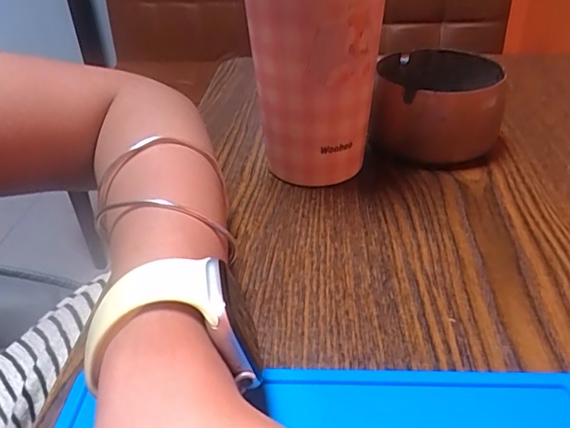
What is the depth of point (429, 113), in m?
0.316
